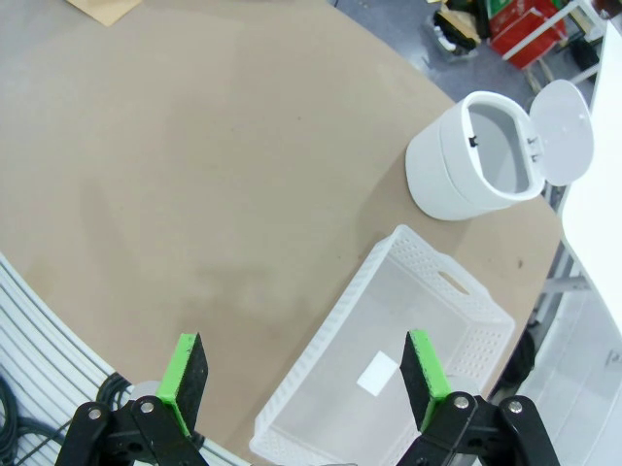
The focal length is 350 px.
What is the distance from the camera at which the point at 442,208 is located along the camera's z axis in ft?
1.411

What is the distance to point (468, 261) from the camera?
18.83 inches

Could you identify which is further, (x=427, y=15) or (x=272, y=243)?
(x=427, y=15)

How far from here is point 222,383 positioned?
0.380 meters

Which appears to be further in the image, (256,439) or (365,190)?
(365,190)

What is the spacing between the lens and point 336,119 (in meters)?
0.455

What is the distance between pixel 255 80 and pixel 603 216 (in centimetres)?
75.0

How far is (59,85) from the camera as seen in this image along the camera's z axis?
368 mm

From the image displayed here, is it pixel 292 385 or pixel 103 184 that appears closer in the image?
pixel 292 385

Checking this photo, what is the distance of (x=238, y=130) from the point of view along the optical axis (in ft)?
1.382

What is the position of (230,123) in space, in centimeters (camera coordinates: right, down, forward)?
(-10.1, -14.7, 42.0)

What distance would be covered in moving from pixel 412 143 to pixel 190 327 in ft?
1.205

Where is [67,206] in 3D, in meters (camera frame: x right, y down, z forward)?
(-0.298, -0.043, 0.359)

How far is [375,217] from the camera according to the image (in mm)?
450

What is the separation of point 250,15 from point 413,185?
13.65 inches

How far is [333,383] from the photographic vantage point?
411 mm

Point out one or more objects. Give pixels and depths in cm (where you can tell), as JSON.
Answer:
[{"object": "white mesh basket", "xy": [330, 335]}, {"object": "white bin", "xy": [446, 175], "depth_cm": 38.0}, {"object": "small white label", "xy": [377, 374], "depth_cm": 42.4}]

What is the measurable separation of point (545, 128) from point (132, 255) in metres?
0.506
